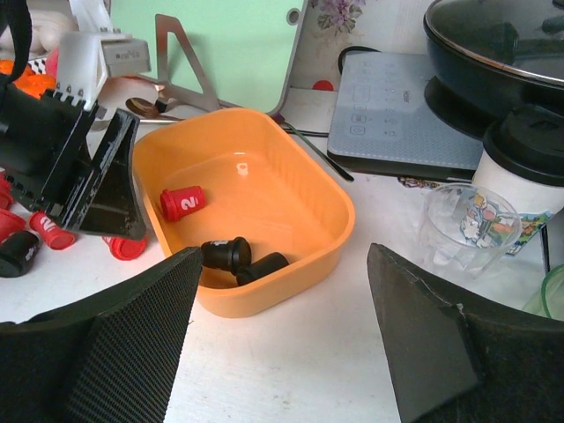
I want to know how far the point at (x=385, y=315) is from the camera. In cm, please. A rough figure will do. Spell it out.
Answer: twelve centimetres
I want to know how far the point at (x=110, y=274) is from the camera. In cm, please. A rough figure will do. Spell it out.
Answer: thirty-four centimetres
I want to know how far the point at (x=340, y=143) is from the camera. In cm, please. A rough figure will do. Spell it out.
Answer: thirty-nine centimetres
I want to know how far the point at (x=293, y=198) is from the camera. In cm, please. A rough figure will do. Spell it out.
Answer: thirty-nine centimetres
